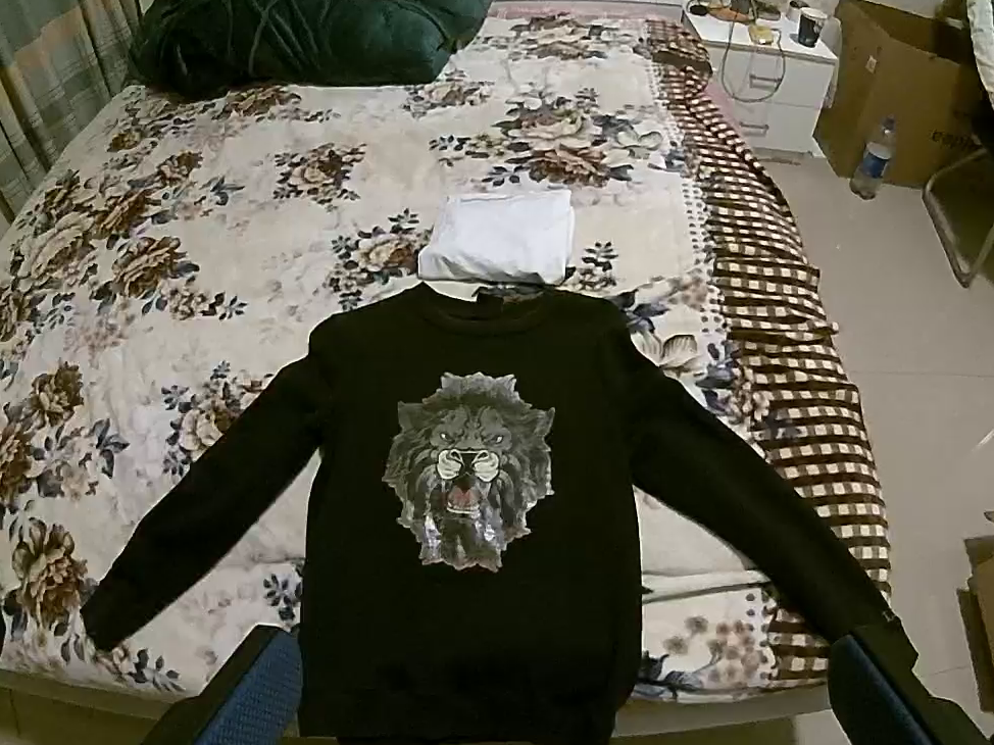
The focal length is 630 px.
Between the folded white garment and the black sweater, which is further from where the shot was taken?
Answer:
Between the folded white garment and the black sweater, the one that lies farther from the camera is the folded white garment.
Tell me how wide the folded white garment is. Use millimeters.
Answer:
Side to side, the width of the folded white garment is about 228 mm.
